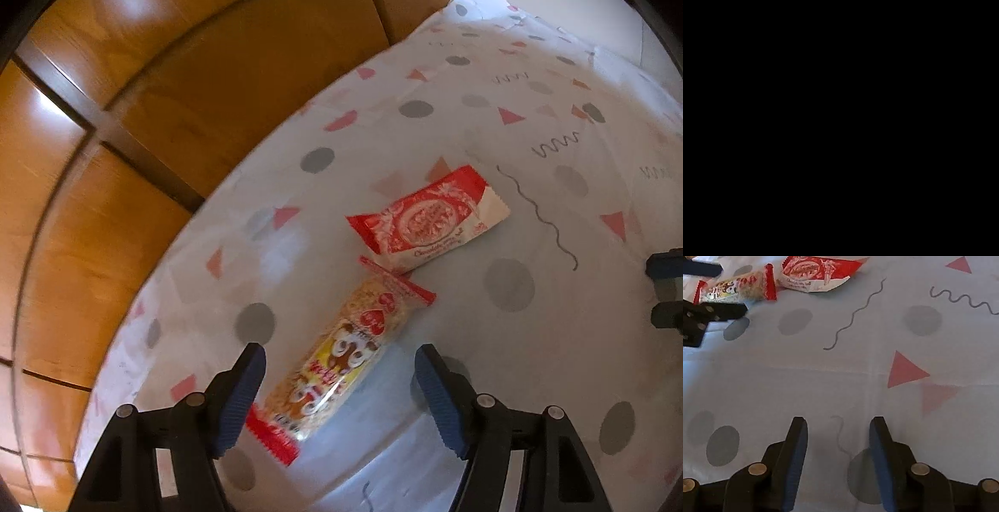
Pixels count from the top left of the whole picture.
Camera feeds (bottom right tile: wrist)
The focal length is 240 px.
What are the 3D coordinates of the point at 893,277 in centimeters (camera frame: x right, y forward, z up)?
(4.7, 19.2, 9.3)

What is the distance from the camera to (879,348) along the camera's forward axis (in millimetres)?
158

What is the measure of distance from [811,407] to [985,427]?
0.10 metres

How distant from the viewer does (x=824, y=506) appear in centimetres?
11.3

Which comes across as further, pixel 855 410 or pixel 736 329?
pixel 736 329

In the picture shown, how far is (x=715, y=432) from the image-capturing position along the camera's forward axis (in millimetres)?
156

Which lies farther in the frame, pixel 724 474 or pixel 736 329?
pixel 736 329

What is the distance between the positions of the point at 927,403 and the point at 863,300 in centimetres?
10.3

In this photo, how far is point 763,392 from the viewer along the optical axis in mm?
164

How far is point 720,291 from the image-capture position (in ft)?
0.73

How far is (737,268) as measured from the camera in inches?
11.57

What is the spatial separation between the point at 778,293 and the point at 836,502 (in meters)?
0.20

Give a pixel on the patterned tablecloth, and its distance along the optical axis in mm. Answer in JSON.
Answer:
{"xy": [979, 360], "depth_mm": 131}

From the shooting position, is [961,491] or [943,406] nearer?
[961,491]

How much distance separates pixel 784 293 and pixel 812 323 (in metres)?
0.06

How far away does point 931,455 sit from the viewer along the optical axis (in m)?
0.11

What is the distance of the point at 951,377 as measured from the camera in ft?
0.43

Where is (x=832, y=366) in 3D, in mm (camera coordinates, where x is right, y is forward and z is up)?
(-6, 160, 12)
